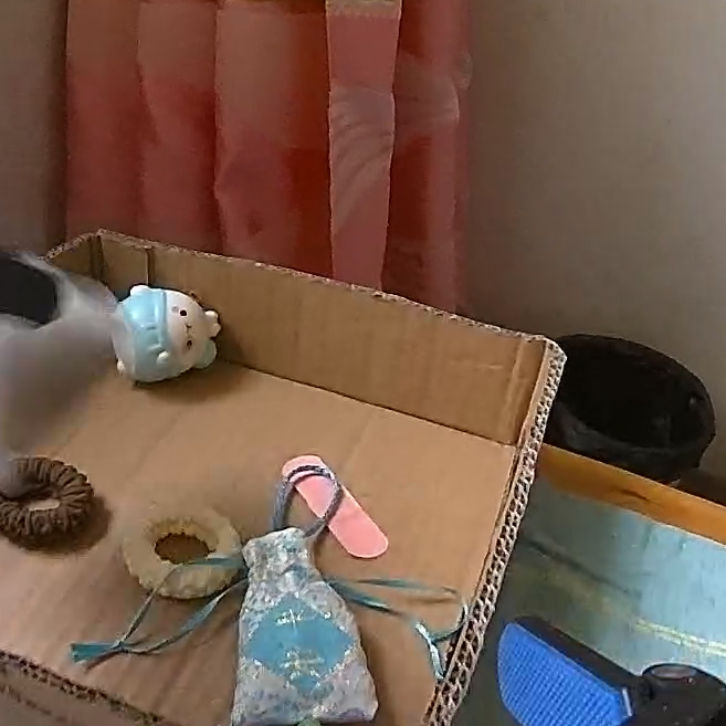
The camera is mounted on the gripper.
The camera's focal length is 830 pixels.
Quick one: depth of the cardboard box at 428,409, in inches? 16.0 in
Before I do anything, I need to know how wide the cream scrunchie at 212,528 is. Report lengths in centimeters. 4.4 cm
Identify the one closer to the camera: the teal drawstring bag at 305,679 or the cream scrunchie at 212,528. the teal drawstring bag
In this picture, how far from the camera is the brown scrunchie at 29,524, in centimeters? 32.7 cm
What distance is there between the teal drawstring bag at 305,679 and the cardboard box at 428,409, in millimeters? 183 mm
